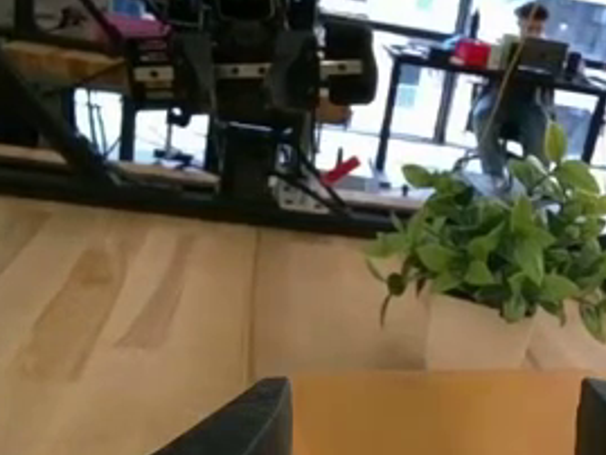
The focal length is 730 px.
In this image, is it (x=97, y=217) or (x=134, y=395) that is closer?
(x=134, y=395)

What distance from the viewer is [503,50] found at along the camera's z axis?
4047 millimetres

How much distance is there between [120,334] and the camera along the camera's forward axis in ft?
1.632

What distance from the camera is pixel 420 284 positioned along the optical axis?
45.9 cm

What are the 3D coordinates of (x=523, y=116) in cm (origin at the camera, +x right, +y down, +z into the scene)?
(125.5, -63.0, 412.6)

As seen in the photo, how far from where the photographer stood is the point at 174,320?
52.6 cm

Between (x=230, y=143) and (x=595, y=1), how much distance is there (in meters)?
4.246

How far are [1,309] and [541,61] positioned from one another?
3.952m

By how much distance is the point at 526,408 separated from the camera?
376mm

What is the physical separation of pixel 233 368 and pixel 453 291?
0.149 metres

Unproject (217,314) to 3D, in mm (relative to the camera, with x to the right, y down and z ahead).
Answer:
(-62, 64, 547)

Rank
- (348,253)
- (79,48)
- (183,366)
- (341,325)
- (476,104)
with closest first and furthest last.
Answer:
(183,366) < (341,325) < (348,253) < (79,48) < (476,104)

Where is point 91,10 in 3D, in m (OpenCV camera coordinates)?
(-0.452, -0.466, 1.688)

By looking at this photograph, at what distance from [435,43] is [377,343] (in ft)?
13.028

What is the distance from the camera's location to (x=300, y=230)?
2.484 feet

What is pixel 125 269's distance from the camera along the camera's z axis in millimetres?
604

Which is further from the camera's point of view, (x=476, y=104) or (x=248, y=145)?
(x=476, y=104)

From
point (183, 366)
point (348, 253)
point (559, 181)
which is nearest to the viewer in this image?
point (559, 181)

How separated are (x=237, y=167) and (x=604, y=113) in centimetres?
426.0

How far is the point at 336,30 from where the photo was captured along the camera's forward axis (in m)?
0.571

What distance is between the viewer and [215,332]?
0.518 m

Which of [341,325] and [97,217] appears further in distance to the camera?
[97,217]

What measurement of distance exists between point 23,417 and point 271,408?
1.127 feet
